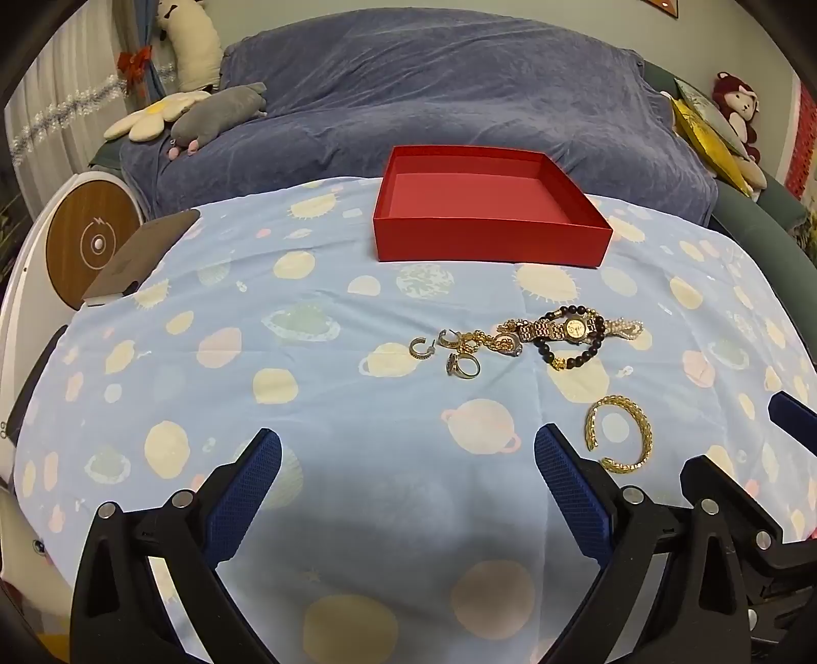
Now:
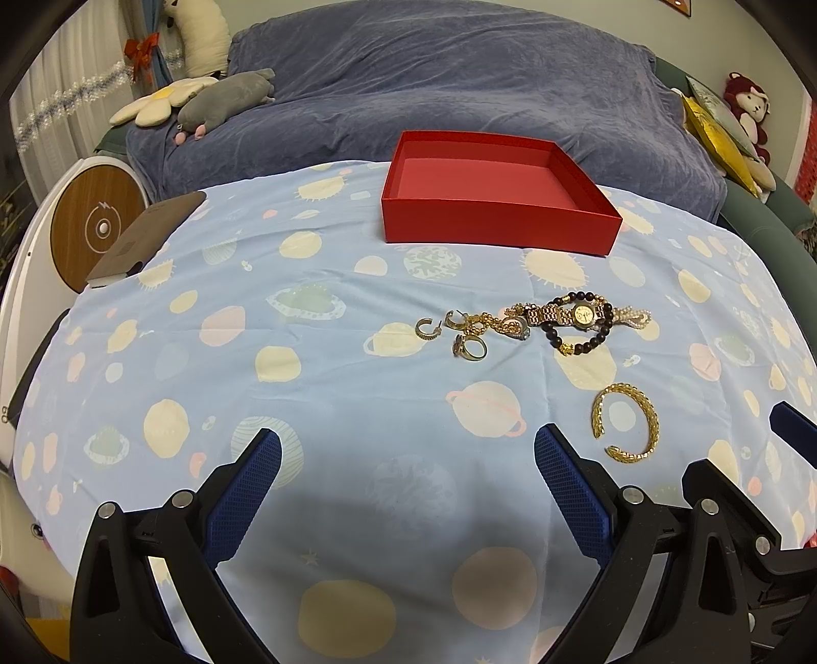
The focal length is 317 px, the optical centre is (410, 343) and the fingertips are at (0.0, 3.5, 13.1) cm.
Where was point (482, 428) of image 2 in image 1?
[477, 445]
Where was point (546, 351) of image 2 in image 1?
[539, 366]
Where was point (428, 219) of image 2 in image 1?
[419, 237]
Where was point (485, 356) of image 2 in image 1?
[478, 374]
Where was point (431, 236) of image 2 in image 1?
[423, 254]
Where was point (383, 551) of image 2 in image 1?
[383, 567]
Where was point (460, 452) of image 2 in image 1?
[456, 469]
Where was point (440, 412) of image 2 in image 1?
[435, 431]
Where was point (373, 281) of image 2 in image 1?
[366, 301]
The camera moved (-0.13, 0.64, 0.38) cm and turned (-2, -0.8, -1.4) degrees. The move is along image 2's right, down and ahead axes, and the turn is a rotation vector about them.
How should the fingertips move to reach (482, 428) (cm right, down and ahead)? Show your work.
Same point in image 1: (477, 445)
Lens distortion: small
With the camera's turn undone = (477, 445) rotated by (2, 0.8, 1.4) degrees = (479, 435)
Parallax in y = 435 − 428 = 7 px, too small to triangulate
Estimated depth ≈ 18.3 cm
Right of the camera ≈ 4.3 cm
Down from the camera ≈ 5.1 cm
Offset = (right, down, depth) − fingertips = (4.3, 5.1, 18.3) − (0.0, 3.5, 13.1) = (4.3, 1.6, 5.2) cm
If I closed now, would that point be between the fingertips? no
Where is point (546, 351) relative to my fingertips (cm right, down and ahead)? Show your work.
Same point in image 1: (539, 366)
Lens distortion: small
With the camera's turn undone = (539, 366) rotated by (2, 0.8, 1.4) degrees = (543, 358)
Parallax in y = 358 − 351 = 7 px, too small to triangulate
Estimated depth ≈ 21.7 cm
Right of the camera ≈ 9.9 cm
Down from the camera ≈ 0.6 cm
Offset = (right, down, depth) − fingertips = (9.9, 0.6, 21.7) − (0.0, 3.5, 13.1) = (9.9, -2.9, 8.6) cm
If I closed now, would that point be between the fingertips? no
